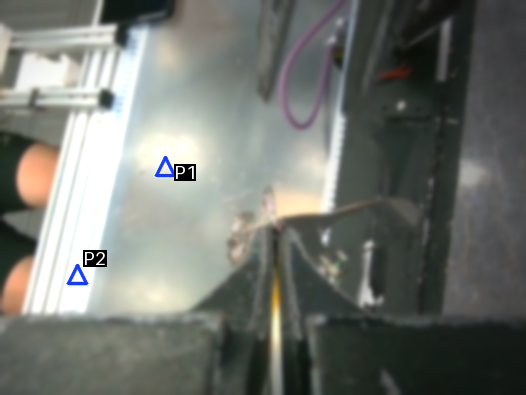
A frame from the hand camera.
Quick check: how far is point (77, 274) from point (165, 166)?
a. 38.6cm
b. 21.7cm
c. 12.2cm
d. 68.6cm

b

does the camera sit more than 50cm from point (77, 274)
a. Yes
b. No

a

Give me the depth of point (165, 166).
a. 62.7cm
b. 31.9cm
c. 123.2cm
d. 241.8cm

a

